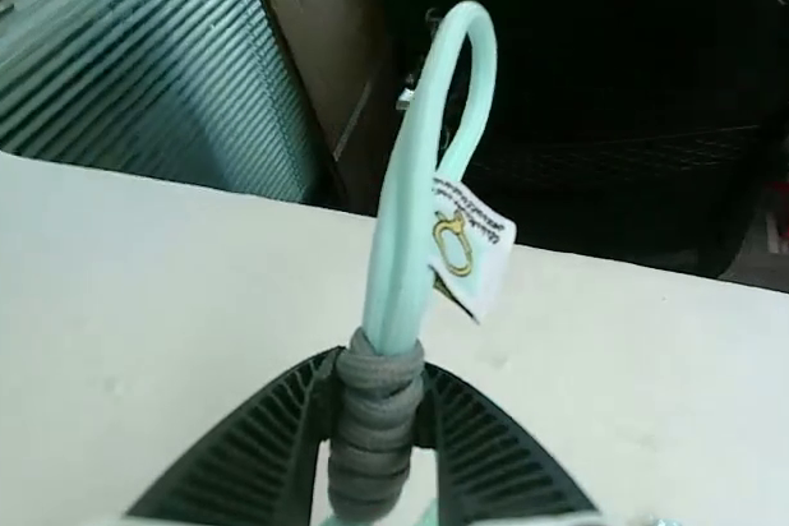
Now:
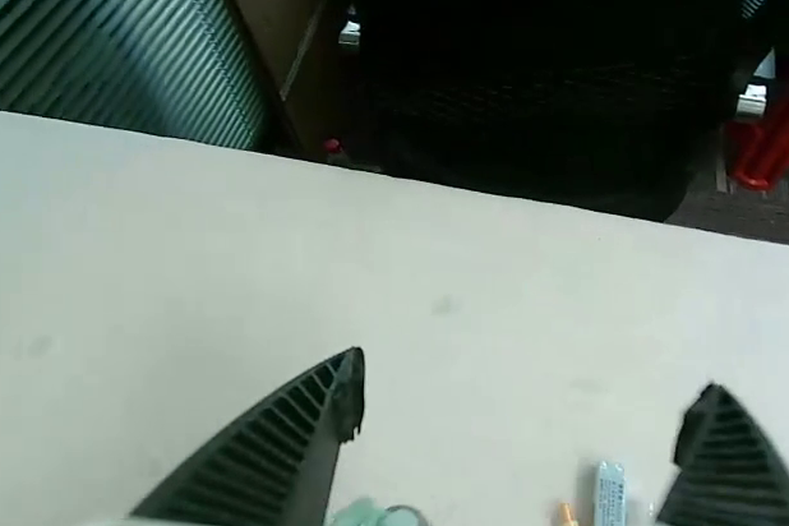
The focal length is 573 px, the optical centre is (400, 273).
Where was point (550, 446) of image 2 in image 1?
[606, 502]
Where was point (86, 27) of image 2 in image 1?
[159, 92]
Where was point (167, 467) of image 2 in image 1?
hidden
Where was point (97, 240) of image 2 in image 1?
[169, 286]
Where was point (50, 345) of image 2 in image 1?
[122, 384]
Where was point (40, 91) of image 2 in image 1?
[115, 149]
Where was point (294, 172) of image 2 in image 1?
[352, 226]
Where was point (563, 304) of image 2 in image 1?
[616, 358]
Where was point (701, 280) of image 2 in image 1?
[758, 337]
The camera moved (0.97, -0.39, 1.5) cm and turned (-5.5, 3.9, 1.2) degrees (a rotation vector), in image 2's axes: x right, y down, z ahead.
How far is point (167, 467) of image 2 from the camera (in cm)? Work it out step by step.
Same point in image 1: hidden, so can't triangulate
Depth by eye ≈ 34.4 cm
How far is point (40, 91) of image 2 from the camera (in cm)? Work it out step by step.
Same point in image 1: (115, 149)
Lens distortion: small
Corrected for the turn = (115, 149) rotated by (5.5, -3.9, -1.2) degrees = (53, 91)
Parallax in x = 53 - 40 = 13 px
Pixels from centre = 53 - 400 = -347 px
Depth = (focal length * move right - pixels from centre * move ahead) / parallax = (573 * 0.97 - (-347) * 1.5) / 13 = (555.81 - (-520.5)) / 13 = 1076.31 / 13 = 82.8 cm
